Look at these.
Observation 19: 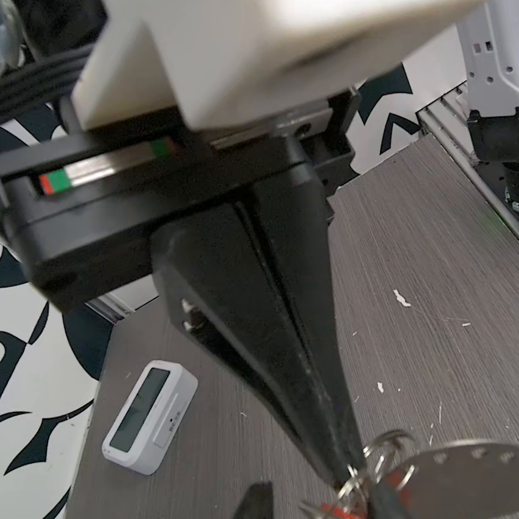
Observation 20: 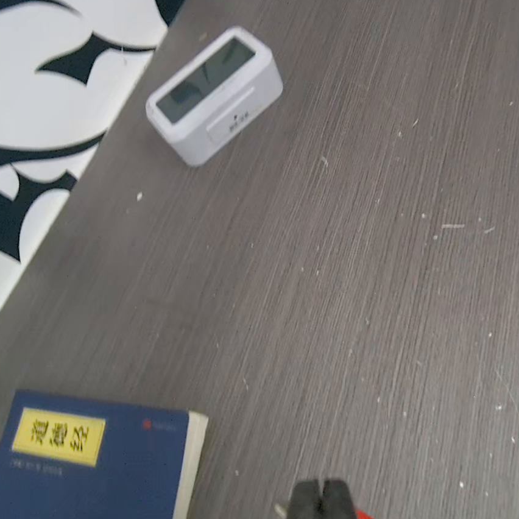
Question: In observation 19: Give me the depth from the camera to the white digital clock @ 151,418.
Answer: ~0.547 m

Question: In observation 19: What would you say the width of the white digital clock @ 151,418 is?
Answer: ~0.086 m

